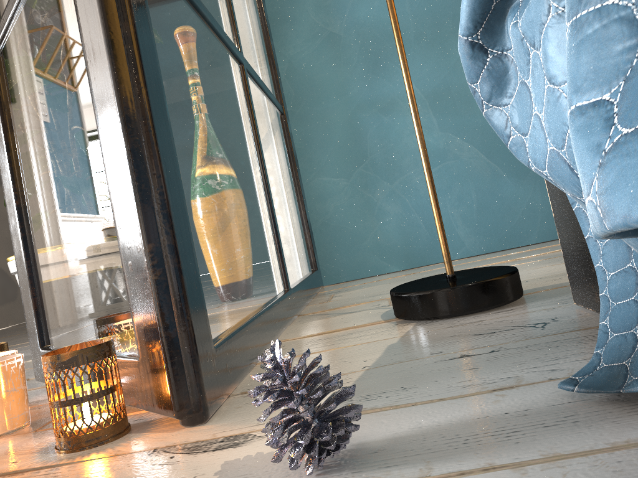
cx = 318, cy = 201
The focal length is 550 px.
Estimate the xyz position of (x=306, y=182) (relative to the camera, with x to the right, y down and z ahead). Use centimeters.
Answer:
(-4, -7, 199)

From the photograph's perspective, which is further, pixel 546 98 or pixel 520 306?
pixel 520 306

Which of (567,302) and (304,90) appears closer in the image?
(567,302)

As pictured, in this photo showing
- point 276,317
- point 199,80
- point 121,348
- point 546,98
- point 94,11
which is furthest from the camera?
point 276,317

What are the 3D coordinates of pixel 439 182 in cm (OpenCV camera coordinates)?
(43, -7, 194)

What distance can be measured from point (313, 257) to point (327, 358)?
1107mm

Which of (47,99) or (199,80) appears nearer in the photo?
(47,99)

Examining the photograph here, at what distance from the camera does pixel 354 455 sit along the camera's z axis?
43 centimetres

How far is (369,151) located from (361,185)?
0.42 feet

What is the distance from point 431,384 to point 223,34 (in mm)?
874

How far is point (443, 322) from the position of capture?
0.88m

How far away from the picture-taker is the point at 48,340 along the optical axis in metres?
1.00

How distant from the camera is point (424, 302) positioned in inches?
36.0

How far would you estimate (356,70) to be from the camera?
1993 millimetres

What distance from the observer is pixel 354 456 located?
43cm

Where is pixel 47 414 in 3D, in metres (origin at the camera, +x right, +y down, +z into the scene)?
(-0.40, 0.31, 0.81)

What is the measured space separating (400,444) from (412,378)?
0.18 meters

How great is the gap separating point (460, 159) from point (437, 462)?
1640mm

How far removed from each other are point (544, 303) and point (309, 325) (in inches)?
17.8

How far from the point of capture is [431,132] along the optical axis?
1.95 metres

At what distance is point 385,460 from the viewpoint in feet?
1.34

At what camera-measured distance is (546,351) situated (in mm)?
605

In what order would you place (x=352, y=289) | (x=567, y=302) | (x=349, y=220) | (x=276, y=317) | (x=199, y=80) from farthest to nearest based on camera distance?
(x=349, y=220)
(x=352, y=289)
(x=276, y=317)
(x=199, y=80)
(x=567, y=302)
